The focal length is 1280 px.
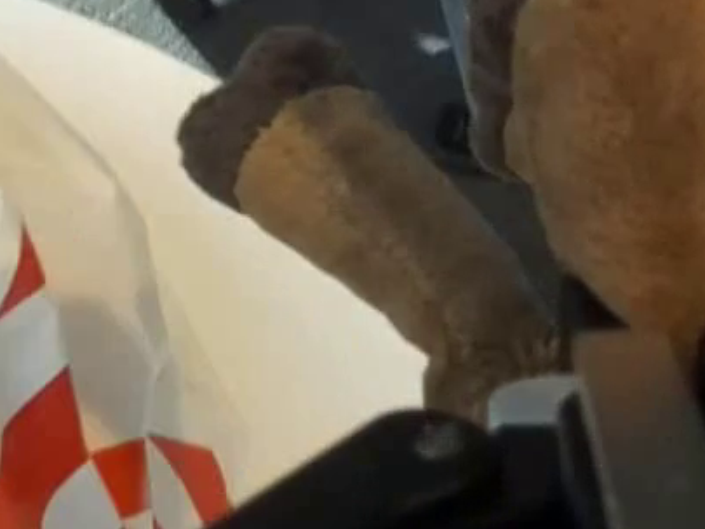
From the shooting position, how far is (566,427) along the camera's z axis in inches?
4.89

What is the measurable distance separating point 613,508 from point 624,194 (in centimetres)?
4.8

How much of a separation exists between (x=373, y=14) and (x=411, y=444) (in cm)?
159.2

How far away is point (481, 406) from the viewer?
0.515ft

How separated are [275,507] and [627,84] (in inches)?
2.40

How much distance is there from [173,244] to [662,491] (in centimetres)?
50.4

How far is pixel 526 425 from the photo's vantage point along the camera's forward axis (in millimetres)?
130

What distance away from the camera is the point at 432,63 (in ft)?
5.600

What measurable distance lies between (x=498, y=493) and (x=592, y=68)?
48mm

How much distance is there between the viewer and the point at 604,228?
5.57 inches

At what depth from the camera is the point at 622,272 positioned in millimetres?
142

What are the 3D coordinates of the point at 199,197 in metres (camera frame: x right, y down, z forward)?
(-0.072, -0.032, 0.611)

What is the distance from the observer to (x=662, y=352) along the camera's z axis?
0.450 ft

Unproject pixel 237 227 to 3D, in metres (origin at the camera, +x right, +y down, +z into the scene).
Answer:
(-0.055, -0.018, 0.619)

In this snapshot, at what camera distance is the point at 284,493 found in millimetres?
110

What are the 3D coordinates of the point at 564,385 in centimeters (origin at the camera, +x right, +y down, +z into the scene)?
(2.2, 1.3, 13.4)

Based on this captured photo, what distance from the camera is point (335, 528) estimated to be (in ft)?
0.344
